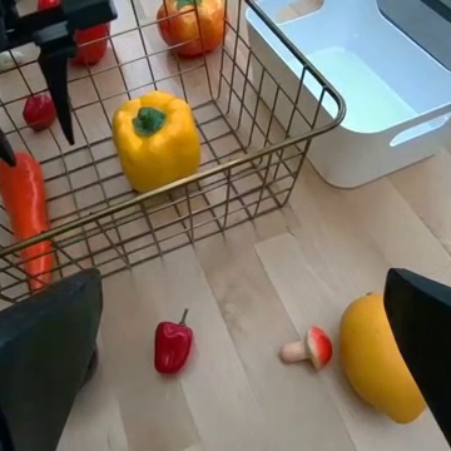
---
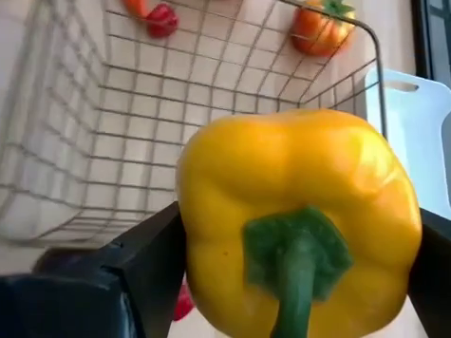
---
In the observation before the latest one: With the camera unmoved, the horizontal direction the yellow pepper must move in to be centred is right.
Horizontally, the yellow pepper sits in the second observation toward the right.
